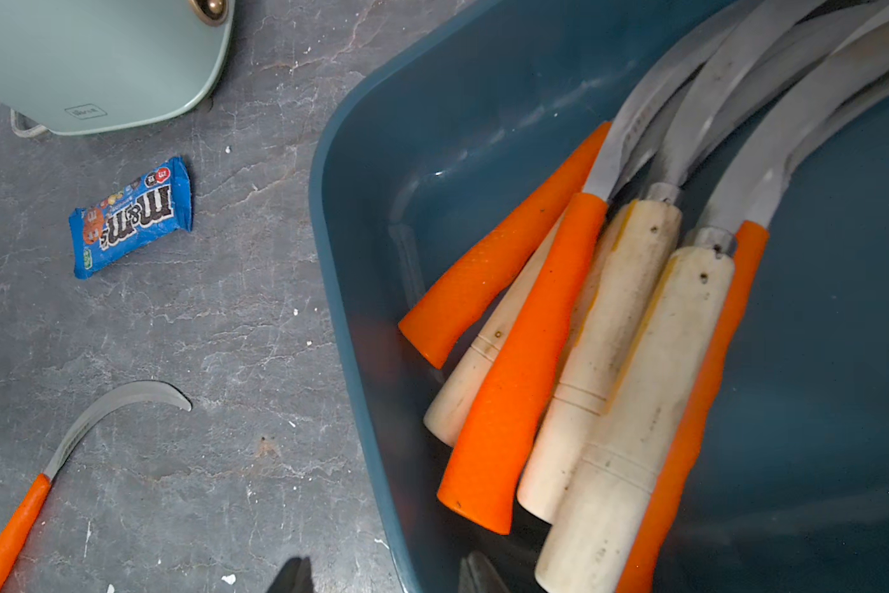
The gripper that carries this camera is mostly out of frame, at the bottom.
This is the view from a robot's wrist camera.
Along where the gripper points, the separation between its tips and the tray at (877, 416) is 7.5 cm.
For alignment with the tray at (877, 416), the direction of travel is right.
